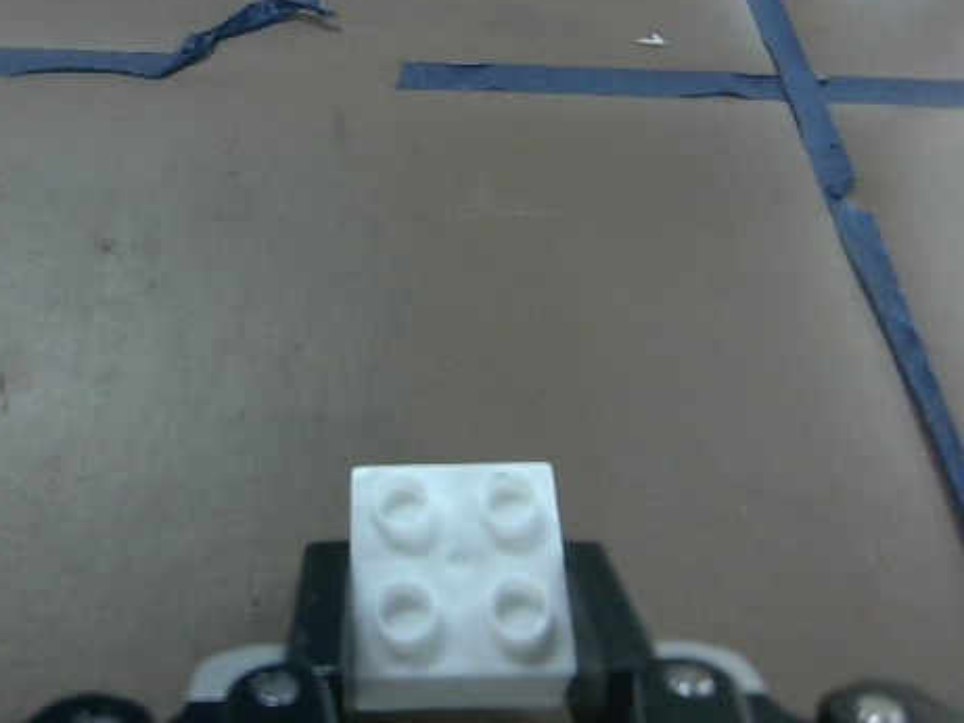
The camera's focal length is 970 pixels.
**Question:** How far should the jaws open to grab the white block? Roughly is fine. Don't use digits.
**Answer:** thirty-one millimetres

